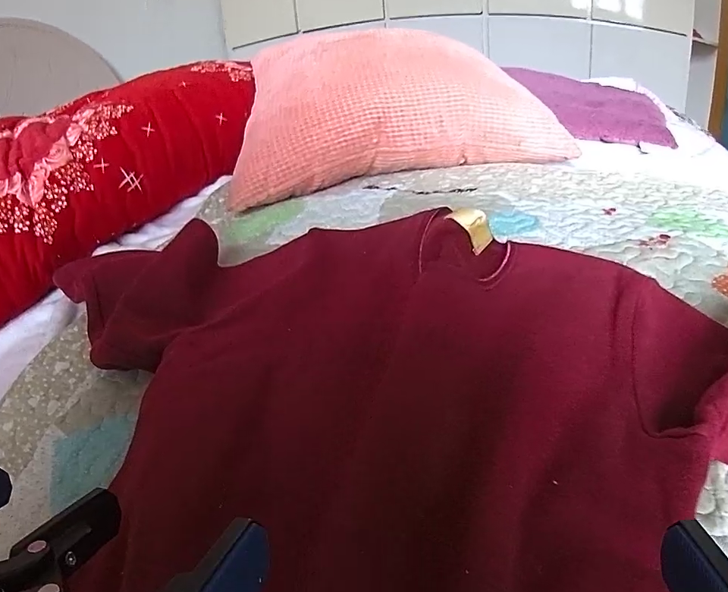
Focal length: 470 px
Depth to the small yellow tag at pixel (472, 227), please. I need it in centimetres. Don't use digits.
Thirty-two centimetres.
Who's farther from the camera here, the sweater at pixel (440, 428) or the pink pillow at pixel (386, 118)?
The pink pillow.
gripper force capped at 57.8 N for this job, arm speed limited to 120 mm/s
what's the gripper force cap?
57.8 N
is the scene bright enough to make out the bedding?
yes, well lit
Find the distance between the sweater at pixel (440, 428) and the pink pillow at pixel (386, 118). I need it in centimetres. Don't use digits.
Thirty-nine centimetres.
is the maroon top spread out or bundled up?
spread out
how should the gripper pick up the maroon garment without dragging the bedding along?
pinch only the garment's fabric, lift gently
